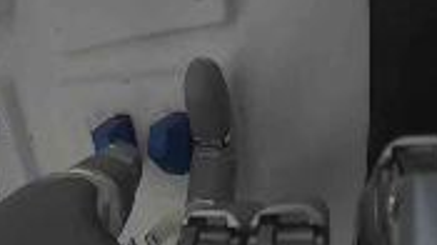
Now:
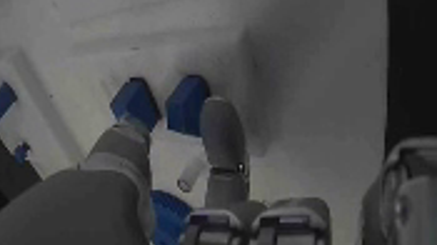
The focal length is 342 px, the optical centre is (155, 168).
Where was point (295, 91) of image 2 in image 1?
[276, 138]
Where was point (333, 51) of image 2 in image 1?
[315, 95]
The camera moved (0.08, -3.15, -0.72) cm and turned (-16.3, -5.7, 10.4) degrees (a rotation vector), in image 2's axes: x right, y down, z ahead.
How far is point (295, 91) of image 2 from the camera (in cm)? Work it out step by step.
In image 1: (276, 138)
Lens distortion: too large to triangulate
Depth by eye ≈ 12.7 cm
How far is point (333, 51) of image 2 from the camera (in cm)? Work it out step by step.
In image 1: (315, 95)
Lens distortion: too large to triangulate
Depth by eye ≈ 10.7 cm
